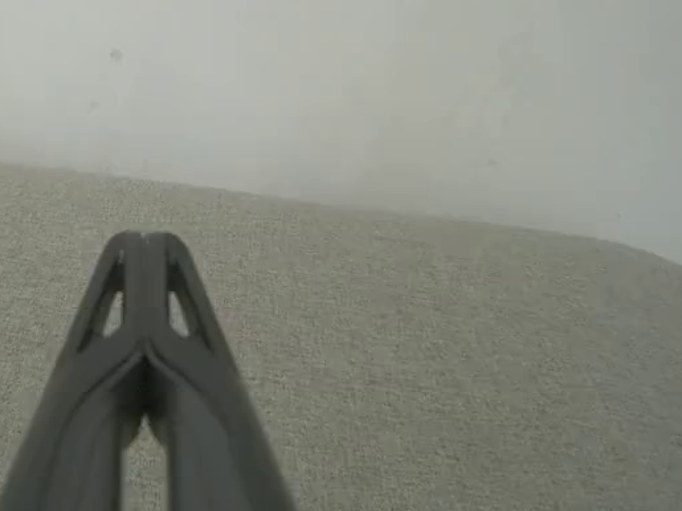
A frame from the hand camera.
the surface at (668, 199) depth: 62.4cm.
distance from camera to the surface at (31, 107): 49.5cm.
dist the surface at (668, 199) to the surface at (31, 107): 53.3cm.
